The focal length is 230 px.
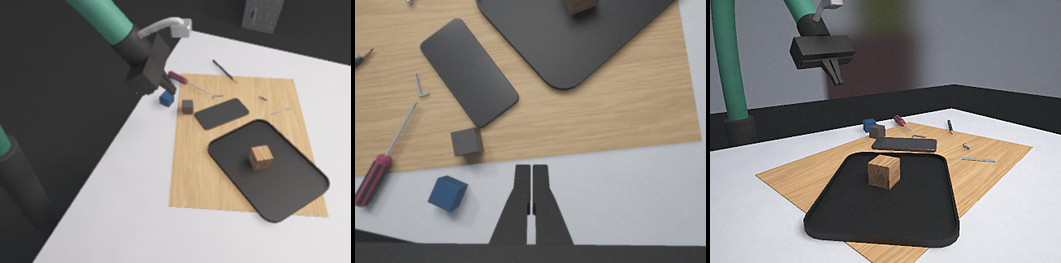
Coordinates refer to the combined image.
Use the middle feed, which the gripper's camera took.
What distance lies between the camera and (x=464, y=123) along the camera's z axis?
0.310 meters

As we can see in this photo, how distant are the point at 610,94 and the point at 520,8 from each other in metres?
0.173

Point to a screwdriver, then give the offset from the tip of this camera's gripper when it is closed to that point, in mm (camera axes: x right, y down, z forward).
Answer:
[378,171], offset (-196, 24, 134)

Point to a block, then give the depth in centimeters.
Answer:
[447, 193], 27.3 centimeters

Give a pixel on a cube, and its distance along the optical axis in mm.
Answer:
[467, 142], 277 mm

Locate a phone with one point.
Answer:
(469, 73)

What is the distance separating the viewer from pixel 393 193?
30.8 centimetres

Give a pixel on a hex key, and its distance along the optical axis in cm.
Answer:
(419,87), 31.3 cm

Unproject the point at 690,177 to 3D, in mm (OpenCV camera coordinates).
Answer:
(207, 60, 293)

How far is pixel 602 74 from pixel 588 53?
34mm

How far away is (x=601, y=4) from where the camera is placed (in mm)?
312

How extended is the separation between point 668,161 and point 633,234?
10.5 centimetres

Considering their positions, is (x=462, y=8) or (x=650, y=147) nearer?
(x=650, y=147)

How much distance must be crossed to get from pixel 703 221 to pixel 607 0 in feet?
1.037

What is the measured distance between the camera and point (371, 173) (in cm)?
29.0

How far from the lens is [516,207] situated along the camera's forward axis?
12.2cm

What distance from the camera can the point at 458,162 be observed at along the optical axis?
1.003 feet

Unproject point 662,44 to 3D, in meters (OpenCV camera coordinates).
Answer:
(0.179, -0.118, 0.307)

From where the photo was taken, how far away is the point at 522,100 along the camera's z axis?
30.9cm

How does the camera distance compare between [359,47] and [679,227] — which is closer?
[679,227]

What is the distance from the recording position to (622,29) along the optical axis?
0.308 m
